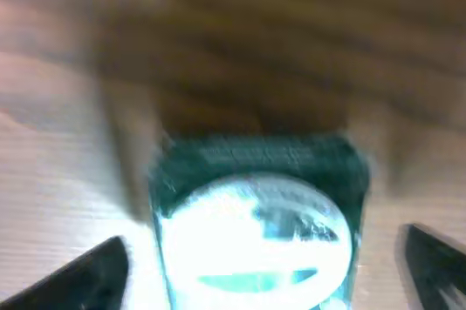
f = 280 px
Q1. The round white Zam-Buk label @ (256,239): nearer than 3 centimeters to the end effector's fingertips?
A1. Yes

